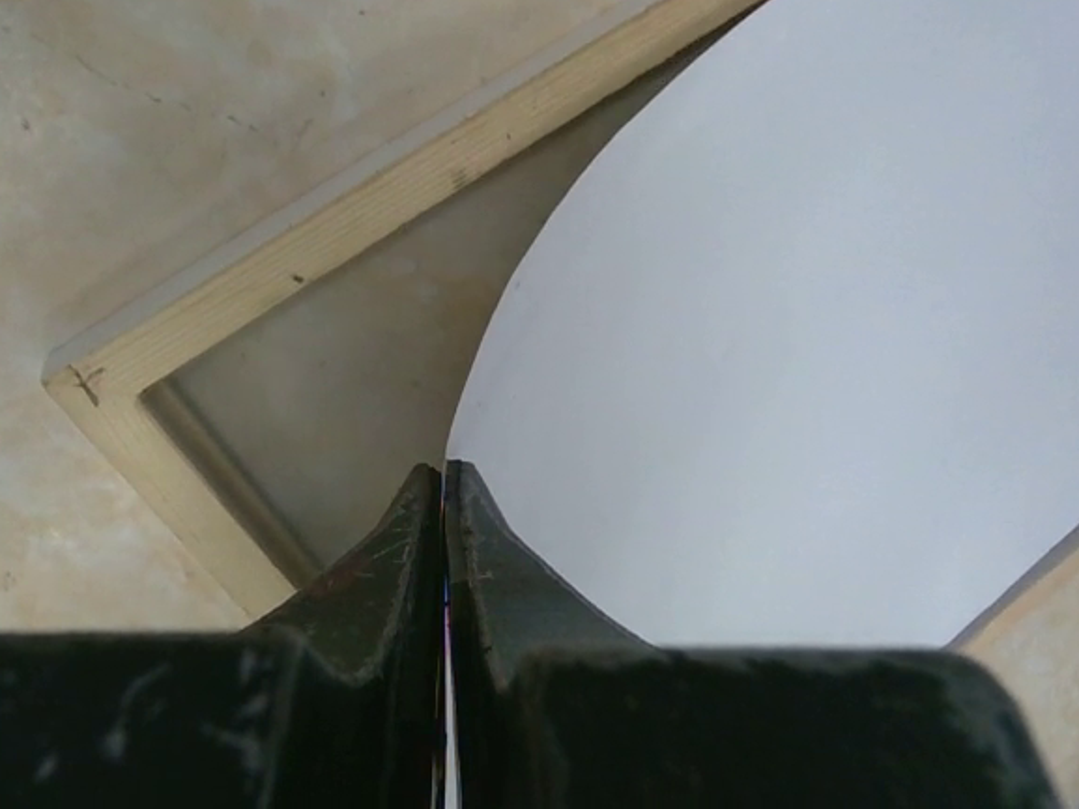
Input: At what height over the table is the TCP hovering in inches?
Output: 3.6
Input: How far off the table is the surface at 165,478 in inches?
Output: 0.8
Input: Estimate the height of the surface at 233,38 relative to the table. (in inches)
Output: 0.0
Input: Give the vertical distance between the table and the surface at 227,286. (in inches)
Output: 0.8
